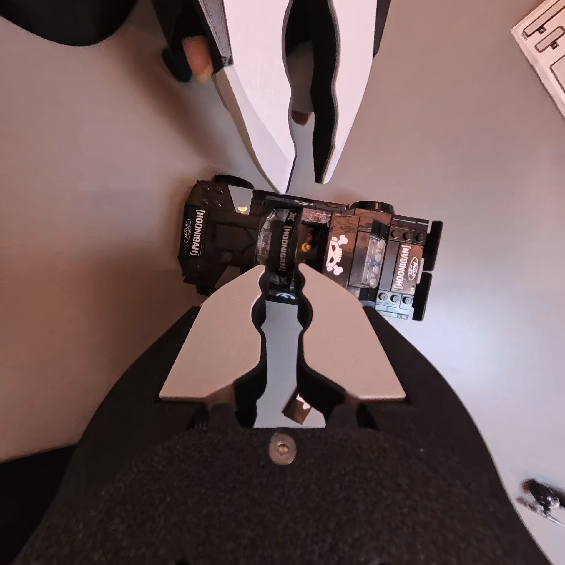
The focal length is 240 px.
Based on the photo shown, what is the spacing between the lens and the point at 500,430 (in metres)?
0.190

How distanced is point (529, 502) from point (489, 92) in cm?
32.1

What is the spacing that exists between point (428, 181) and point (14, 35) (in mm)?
302

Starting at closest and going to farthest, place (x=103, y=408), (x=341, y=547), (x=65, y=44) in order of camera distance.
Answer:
(x=341, y=547), (x=103, y=408), (x=65, y=44)

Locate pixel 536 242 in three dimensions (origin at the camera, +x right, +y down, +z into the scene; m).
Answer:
(0.191, -0.030, 0.178)

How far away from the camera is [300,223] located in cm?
14.5

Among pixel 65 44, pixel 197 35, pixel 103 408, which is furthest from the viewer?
pixel 65 44

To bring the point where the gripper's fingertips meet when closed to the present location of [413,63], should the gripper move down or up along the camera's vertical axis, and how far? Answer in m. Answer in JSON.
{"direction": "up", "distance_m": 0.145}

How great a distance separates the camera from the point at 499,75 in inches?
6.59

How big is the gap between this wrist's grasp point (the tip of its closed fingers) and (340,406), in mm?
94

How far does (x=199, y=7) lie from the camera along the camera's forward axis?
0.075 meters

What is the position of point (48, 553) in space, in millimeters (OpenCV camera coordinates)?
(-39, 45, 39)

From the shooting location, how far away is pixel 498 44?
0.165 m

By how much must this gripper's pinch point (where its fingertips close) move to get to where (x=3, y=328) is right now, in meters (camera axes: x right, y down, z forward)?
(-0.208, 0.043, 0.033)

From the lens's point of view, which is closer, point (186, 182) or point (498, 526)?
point (498, 526)

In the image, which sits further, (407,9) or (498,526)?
(407,9)

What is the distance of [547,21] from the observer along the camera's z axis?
16.0 centimetres

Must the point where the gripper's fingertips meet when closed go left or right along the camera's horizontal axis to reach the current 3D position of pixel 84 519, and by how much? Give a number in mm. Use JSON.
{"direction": "left", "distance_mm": 34}

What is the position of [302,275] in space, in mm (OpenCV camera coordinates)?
(10, -4, 116)

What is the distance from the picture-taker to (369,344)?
78 mm

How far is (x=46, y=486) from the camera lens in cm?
16.8

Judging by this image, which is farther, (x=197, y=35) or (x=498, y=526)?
(x=197, y=35)

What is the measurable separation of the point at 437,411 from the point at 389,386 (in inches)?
0.46

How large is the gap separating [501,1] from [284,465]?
0.298 metres

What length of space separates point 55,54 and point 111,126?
0.189 feet

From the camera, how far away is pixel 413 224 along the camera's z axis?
0.150 meters

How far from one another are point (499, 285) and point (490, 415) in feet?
0.340
